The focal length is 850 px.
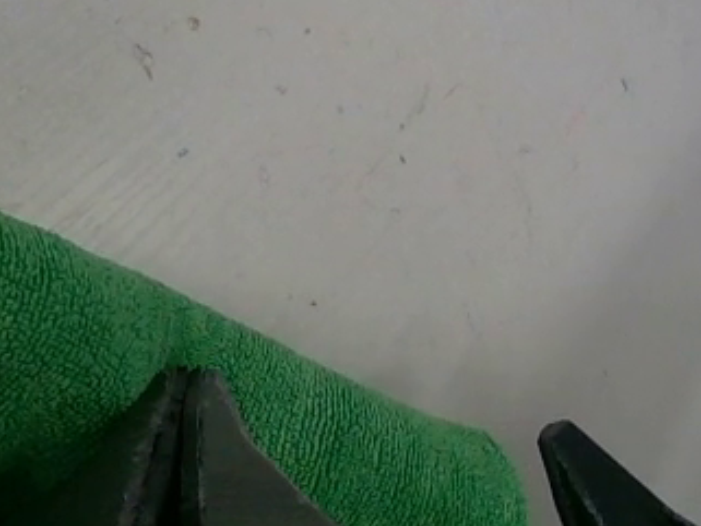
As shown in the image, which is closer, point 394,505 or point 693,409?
point 394,505

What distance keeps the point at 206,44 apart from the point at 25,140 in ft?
0.15

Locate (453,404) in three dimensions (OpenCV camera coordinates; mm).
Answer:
(27, 38, 235)

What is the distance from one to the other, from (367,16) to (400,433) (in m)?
0.10

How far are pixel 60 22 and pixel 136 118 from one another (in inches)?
0.92

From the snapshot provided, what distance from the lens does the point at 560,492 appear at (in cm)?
18.4

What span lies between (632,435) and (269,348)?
185 millimetres

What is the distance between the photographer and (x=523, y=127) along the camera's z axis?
255 mm

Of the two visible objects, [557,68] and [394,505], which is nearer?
[394,505]

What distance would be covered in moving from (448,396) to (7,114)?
138 mm

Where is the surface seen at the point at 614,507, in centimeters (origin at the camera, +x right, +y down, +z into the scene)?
(5.2, 4.9, 17.8)

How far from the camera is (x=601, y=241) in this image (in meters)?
0.29

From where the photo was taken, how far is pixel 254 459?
0.10m

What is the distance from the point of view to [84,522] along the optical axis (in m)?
0.08

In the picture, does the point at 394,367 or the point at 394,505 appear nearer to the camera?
the point at 394,505

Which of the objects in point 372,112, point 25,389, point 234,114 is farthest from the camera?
point 372,112

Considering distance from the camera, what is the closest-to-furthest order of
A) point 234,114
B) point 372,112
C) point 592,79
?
point 234,114, point 372,112, point 592,79

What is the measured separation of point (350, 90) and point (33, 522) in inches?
5.68

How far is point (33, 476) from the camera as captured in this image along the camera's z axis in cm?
12.4

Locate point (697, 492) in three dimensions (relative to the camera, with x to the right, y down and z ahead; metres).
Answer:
(0.128, 0.085, 0.337)

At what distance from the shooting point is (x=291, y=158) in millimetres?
193

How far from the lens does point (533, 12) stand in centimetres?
25.7

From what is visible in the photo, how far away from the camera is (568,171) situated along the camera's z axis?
0.27 meters
